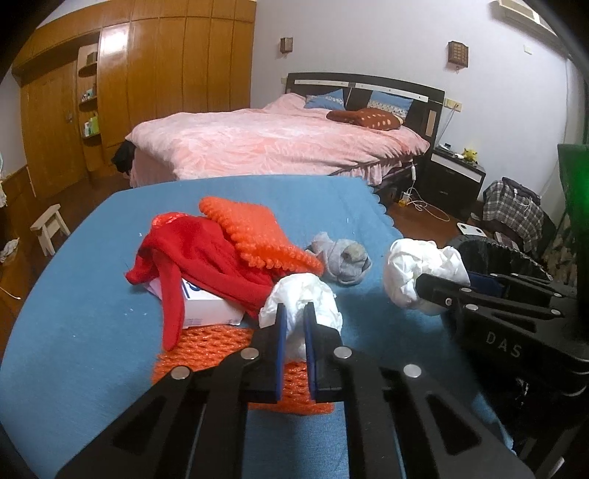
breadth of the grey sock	4.4 centimetres.
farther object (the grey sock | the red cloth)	The grey sock.
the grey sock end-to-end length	6.9 centimetres.
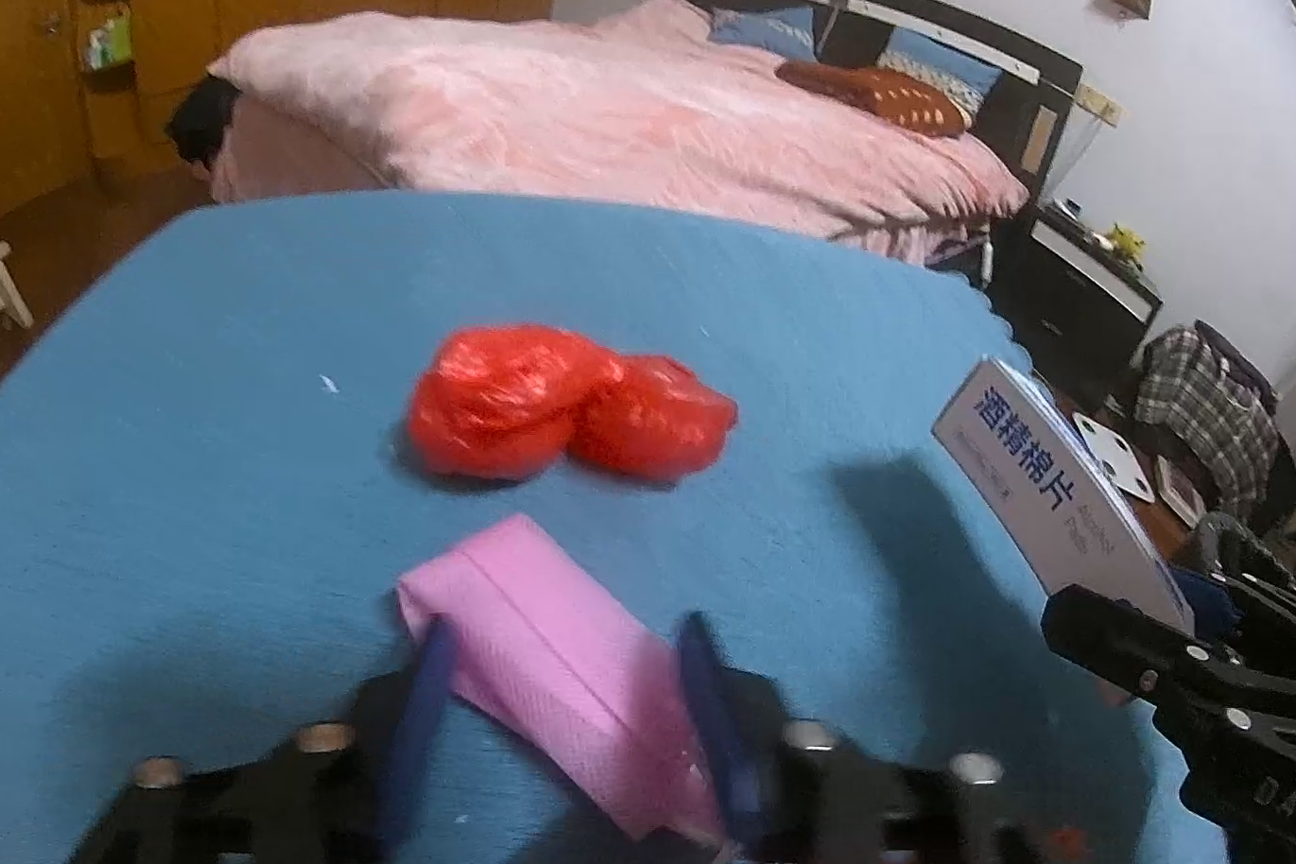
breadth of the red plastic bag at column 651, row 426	4.0 centimetres.
